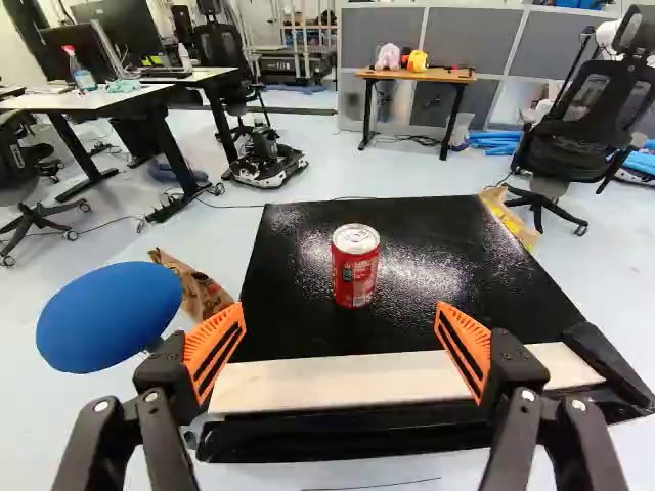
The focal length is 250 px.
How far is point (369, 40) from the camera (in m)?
2.344
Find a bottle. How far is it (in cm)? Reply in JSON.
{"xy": [83, 77], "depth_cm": 144.1}
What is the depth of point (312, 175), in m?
2.301
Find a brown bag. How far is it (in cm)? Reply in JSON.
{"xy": [206, 299], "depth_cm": 108.8}
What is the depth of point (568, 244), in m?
1.613
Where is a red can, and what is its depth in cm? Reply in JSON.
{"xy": [355, 240], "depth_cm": 28.2}
